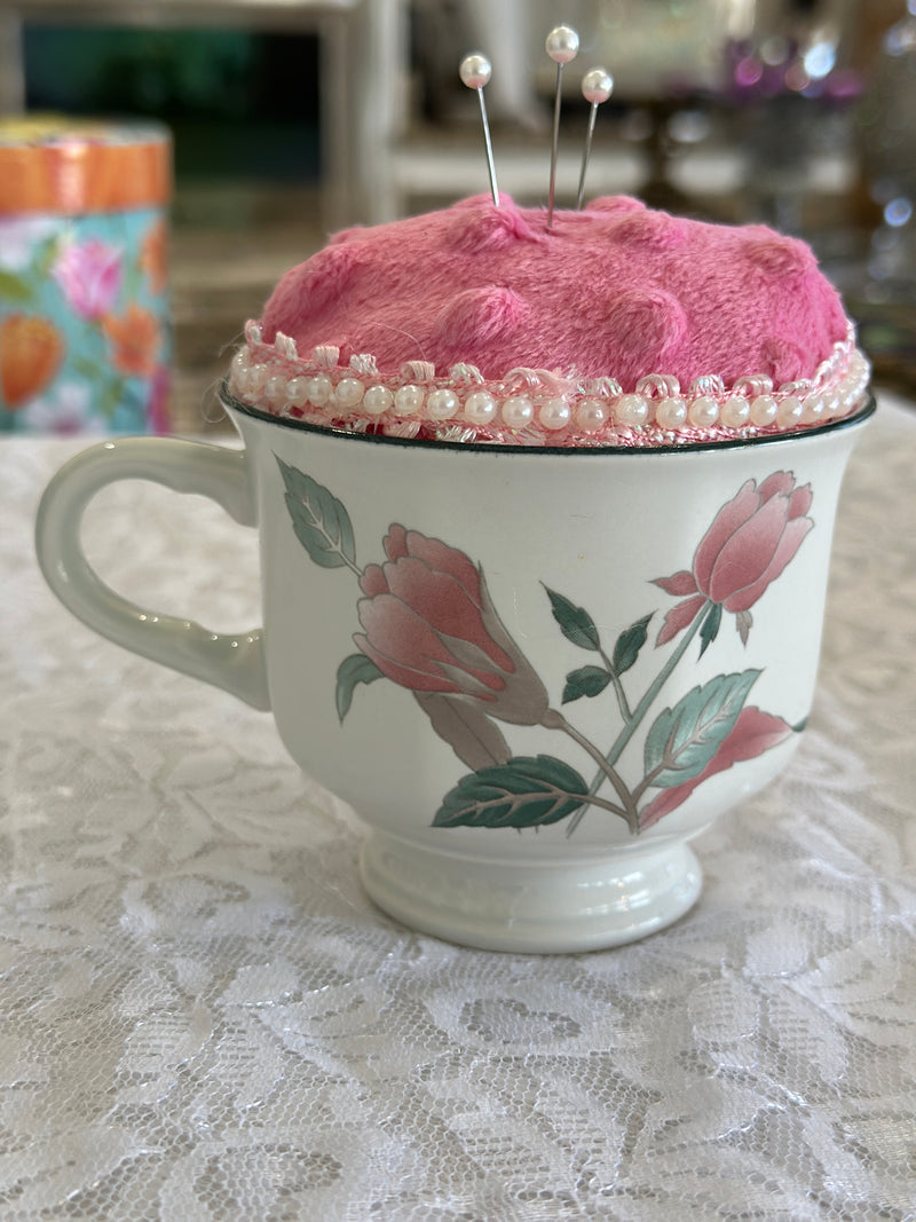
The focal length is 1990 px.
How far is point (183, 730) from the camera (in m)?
0.357
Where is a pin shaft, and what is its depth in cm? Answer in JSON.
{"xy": [554, 146], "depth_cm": 28.3}
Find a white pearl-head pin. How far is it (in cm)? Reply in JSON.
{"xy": [561, 57], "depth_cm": 27.7}
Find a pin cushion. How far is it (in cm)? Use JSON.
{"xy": [552, 332], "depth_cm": 25.4}
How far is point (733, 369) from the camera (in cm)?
25.6
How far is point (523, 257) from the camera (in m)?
0.265
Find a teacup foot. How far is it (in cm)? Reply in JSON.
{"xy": [529, 895], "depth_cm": 29.1}
